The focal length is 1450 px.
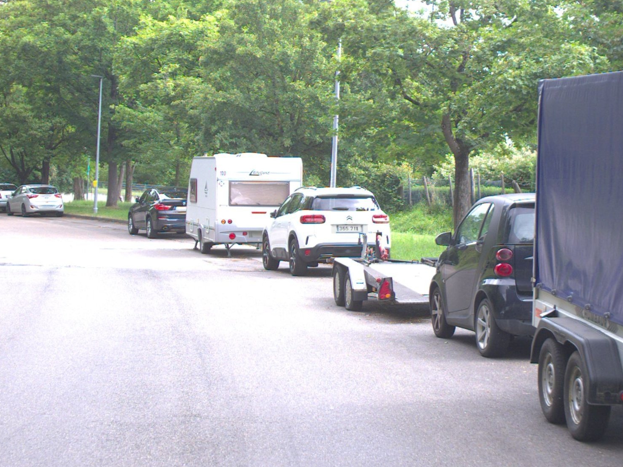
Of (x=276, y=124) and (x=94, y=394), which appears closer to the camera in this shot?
(x=94, y=394)

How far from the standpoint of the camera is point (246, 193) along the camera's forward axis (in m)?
35.0

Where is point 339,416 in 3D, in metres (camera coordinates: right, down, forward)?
(0.20, 1.29, 10.29)

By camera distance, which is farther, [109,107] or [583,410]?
[109,107]

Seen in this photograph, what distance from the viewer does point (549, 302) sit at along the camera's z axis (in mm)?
11016

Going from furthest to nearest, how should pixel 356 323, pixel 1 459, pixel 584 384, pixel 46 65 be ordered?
1. pixel 46 65
2. pixel 356 323
3. pixel 584 384
4. pixel 1 459

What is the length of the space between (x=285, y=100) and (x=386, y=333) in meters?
29.2

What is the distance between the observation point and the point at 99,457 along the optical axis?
876cm

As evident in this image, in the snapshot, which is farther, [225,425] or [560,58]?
[560,58]

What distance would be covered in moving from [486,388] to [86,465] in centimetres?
438

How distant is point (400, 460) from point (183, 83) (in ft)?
135

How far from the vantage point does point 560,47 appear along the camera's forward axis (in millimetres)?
22779

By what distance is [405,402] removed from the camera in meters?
11.0

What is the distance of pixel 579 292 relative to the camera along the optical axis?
10114 millimetres

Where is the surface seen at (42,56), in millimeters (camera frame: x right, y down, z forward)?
(-12407, -8139, 66880)

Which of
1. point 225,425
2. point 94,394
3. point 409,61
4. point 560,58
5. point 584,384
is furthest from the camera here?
point 409,61

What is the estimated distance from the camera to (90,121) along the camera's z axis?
68663 mm

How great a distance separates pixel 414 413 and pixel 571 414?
4.34 feet

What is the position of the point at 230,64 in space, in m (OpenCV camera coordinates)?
(-2.60, -5.37, 46.31)

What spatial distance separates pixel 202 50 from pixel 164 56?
8.46ft

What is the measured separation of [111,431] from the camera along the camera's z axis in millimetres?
9575

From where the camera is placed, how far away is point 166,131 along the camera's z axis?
59314 millimetres

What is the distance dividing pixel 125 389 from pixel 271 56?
32.8 metres
